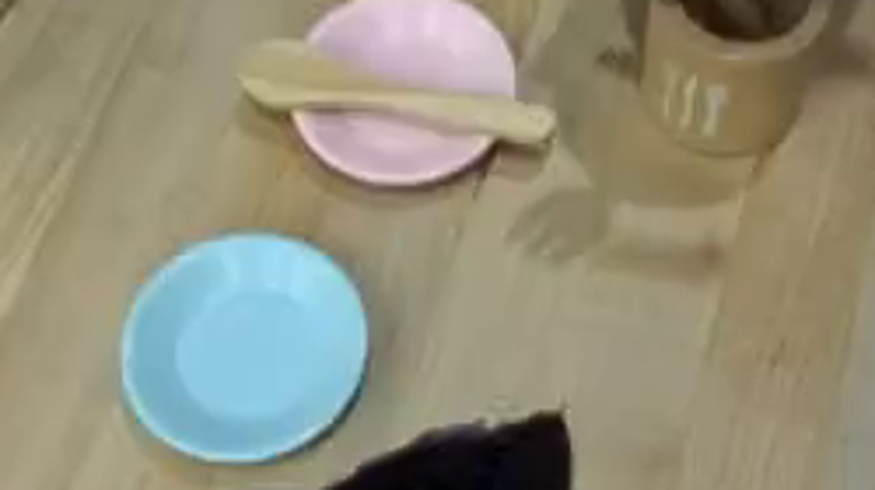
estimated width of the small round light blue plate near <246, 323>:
8 centimetres.
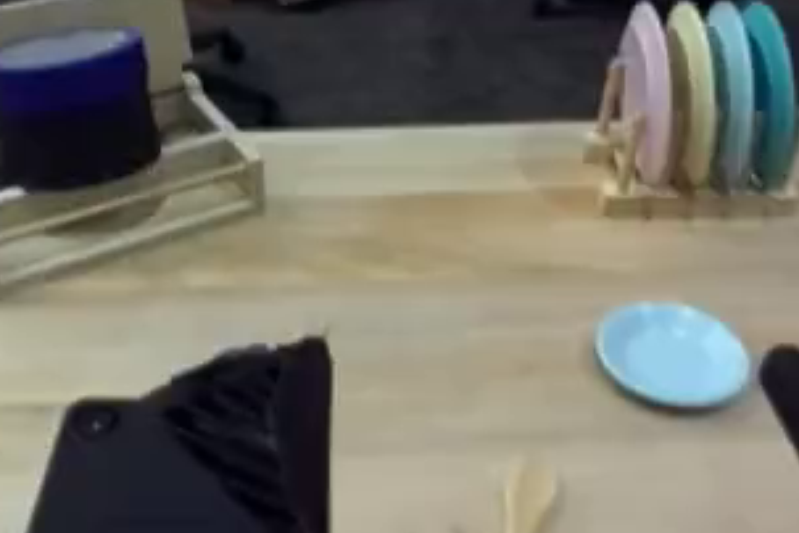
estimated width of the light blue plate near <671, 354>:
8 centimetres.
